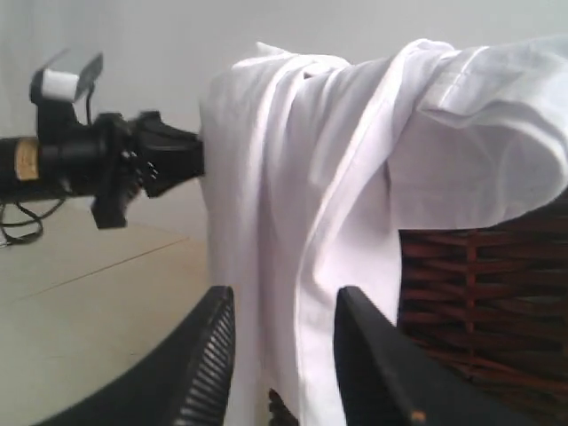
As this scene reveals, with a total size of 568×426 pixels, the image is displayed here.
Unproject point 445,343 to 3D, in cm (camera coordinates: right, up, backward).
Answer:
(9.1, -8.3, -24.8)

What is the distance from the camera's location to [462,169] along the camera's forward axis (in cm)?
19.9

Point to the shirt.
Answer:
(303, 194)

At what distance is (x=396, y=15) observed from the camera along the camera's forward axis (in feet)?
2.00

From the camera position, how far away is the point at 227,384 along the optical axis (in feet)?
0.35

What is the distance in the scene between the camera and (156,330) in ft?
2.30

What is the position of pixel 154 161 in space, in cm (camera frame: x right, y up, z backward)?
(-9.9, 2.6, -33.9)

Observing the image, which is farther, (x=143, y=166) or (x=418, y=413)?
(x=143, y=166)

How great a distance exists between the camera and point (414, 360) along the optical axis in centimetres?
8.0

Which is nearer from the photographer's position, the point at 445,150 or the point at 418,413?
the point at 418,413

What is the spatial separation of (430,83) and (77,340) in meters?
0.68

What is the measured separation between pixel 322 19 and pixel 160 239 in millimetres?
712

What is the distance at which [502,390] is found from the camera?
23.5cm

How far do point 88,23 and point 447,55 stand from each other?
1.13m

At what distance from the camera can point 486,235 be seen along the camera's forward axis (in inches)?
8.66

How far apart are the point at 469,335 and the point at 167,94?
2.949ft

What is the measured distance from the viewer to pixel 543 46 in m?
0.18

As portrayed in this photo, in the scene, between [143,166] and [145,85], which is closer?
[143,166]

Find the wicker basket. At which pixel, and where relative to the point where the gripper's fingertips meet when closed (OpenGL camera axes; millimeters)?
[478,294], offset (103, -20, -111)
